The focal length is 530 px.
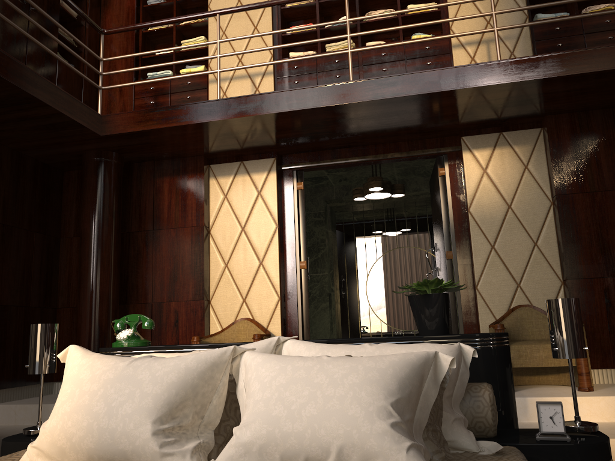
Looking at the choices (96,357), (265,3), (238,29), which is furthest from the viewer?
(238,29)

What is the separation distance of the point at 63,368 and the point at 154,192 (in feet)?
5.40

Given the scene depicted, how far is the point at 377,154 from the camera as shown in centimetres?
441

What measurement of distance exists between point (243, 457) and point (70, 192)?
13.8 feet

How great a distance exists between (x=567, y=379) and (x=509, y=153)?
1.66 m

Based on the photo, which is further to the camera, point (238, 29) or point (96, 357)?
point (238, 29)

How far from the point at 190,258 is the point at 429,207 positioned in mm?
2907

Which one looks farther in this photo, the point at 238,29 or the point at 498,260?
the point at 238,29

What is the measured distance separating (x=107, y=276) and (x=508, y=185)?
315 centimetres

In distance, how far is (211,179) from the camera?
455 cm

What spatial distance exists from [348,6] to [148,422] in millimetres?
3349

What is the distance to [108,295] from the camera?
4130mm

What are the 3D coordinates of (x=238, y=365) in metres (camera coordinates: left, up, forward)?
(0.18, -0.35, 1.38)

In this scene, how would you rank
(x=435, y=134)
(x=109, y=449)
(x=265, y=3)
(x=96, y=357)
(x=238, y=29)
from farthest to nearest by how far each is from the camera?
1. (x=238, y=29)
2. (x=435, y=134)
3. (x=265, y=3)
4. (x=96, y=357)
5. (x=109, y=449)

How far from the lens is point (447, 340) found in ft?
5.87

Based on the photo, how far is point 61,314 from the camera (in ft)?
14.9

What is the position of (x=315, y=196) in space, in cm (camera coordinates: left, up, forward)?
(-8, 38, 600)

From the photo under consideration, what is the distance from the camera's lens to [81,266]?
4.15 meters

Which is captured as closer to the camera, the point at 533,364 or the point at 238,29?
the point at 533,364

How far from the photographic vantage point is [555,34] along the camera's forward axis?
4188 mm

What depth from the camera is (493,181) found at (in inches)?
159

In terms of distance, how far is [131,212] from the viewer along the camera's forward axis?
4.55m

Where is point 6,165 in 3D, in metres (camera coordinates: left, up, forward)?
(2.32, 0.50, 4.11)
